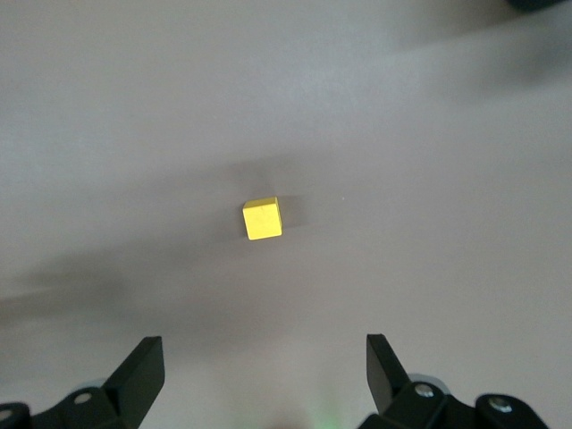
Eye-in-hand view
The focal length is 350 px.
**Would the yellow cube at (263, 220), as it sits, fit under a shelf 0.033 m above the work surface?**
no

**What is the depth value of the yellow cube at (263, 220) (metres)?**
roughly 0.503 m

